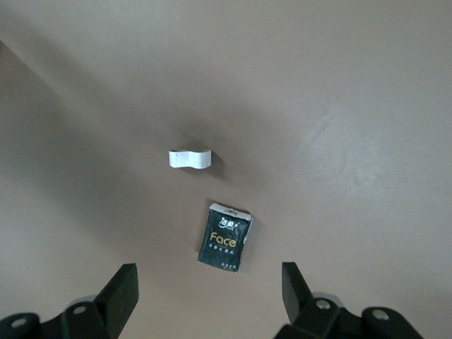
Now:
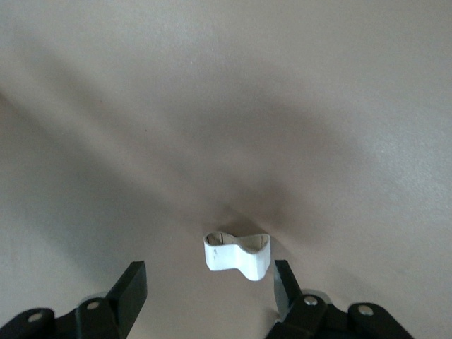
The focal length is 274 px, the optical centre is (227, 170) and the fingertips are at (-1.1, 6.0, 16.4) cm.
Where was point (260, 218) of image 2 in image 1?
[205, 140]
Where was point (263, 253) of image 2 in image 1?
[205, 153]
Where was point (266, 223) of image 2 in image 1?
[209, 143]
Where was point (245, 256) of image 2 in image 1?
[194, 154]
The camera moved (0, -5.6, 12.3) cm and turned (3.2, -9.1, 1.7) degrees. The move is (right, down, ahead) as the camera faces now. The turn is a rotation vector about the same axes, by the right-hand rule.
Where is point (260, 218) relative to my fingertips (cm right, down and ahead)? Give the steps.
Same point in image 1: (205, 140)
Lens distortion: small
Corrected for the turn = (205, 140) rotated by (-3.2, 9.1, -1.7) degrees = (248, 155)
Disparity in y = 155 - 218 = -63 px
Pixels from centre = 155 - 170 = -15 px
Depth = (focal length · move down - pixels from centre · move ahead) / disparity = (274 · (-5.6) - (-15) · 12.3) / (-63) = (-1534.4 - (-184.5)) / (-63) = -1349.9 / (-63) = 21.4 cm
Right of the camera = (x - centre x) · depth / focal length = (260 - 227) · 21.4 / 274 = 2.6 cm
Down from the camera = (y - centre y) · depth / focal length = (218 - 170) · 21.4 / 274 = 3.7 cm
From the fingertips = (right, down, depth) - fingertips = (2.6, 3.7, 21.4) - (-1.1, 6.0, 16.4) = (3.7, -2.3, 5.0) cm
Between the fingers? no
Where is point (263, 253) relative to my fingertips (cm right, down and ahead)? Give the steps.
Same point in image 1: (205, 153)
Lens distortion: small
Corrected for the turn = (205, 153) rotated by (-3.2, 9.1, -1.7) degrees = (248, 168)
Disparity in y = 168 - 253 = -85 px
Pixels from centre = 168 - 170 = -2 px
Depth = (focal length · move down - pixels from centre · move ahead) / disparity = (274 · (-5.6) - (-2) · 12.3) / (-85) = (-1534.4 - (-24.6)) / (-85) = -1509.8 / (-85) = 17.8 cm
Right of the camera = (x - centre x) · depth / focal length = (263 - 227) · 17.8 / 274 = 2.3 cm
Down from the camera = (y - centre y) · depth / focal length = (253 - 170) · 17.8 / 274 = 5.4 cm
From the fingertips = (right, down, depth) - fingertips = (2.3, 5.4, 17.8) - (-1.1, 6.0, 16.4) = (3.4, -0.6, 1.4) cm
Between the fingers? maybe
